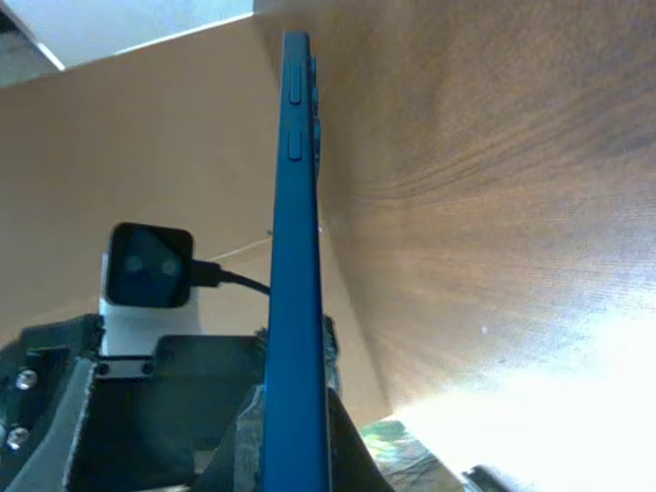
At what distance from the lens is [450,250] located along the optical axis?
41.0 cm

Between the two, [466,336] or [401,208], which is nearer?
[466,336]

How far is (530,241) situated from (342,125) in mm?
332

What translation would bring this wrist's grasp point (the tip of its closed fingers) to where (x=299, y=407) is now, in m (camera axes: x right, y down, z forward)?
(0.001, -0.009, -0.025)

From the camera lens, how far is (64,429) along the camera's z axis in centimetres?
13.2

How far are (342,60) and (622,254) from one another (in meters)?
0.365

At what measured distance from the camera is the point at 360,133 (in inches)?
20.59

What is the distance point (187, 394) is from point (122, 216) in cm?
67.9

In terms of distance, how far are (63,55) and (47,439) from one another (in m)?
0.808

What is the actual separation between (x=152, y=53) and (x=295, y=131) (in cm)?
83.4

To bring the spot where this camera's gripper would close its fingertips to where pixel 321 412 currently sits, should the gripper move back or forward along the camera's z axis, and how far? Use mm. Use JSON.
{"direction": "back", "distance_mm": 25}

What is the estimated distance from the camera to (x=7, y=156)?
2.469 ft

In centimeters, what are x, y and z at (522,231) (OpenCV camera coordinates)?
(13.0, -1.0, 30.4)

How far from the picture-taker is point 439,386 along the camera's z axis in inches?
22.10

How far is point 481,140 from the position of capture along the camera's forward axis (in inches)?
12.27

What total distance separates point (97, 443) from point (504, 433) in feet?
1.248

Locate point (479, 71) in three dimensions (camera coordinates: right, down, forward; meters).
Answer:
(0.097, -0.113, 0.291)

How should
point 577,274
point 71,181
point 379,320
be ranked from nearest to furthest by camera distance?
1. point 577,274
2. point 379,320
3. point 71,181

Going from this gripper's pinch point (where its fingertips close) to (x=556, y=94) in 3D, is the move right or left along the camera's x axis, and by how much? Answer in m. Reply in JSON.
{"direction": "right", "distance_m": 0.126}

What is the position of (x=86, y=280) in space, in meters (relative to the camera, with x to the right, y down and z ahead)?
(-0.440, 0.063, 0.781)

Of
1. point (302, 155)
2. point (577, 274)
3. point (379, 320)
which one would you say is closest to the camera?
point (302, 155)

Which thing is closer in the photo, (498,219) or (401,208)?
(498,219)

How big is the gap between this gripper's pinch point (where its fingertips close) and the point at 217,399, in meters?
0.129

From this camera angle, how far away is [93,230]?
2.571ft

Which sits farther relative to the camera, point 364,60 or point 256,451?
point 364,60

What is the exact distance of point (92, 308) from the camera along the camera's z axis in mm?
785

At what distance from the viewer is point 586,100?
223mm
